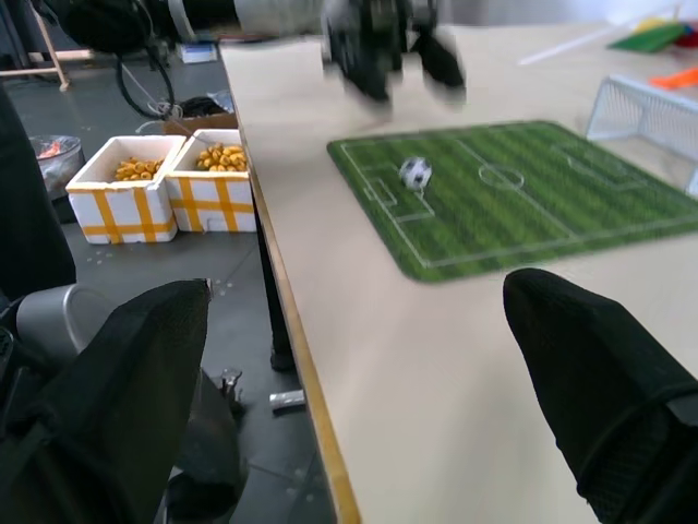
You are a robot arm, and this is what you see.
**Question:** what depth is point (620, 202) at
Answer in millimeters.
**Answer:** 287 millimeters

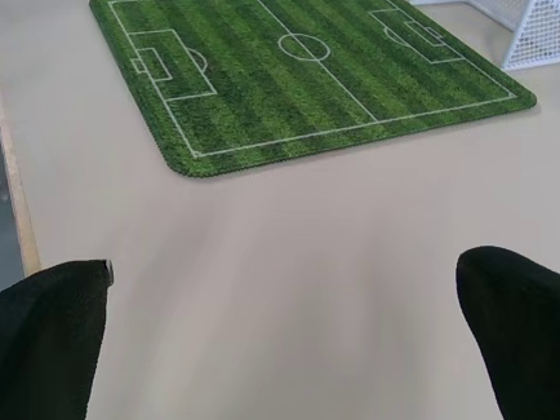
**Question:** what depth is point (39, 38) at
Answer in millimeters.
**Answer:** 289 millimeters

